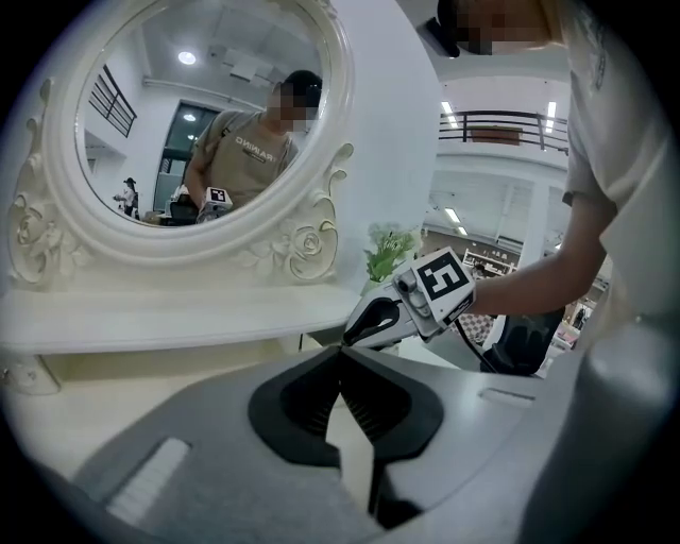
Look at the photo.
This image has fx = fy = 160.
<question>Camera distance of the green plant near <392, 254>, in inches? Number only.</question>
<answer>14.9</answer>
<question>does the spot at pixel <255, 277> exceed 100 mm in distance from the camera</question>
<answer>Yes.</answer>
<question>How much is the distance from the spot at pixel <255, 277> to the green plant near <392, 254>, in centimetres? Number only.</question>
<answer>30.6</answer>
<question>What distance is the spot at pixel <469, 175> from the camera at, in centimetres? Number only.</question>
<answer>195.9</answer>
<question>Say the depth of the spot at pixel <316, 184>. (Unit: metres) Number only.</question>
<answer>0.283</answer>
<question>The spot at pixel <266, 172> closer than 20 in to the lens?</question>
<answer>Yes.</answer>
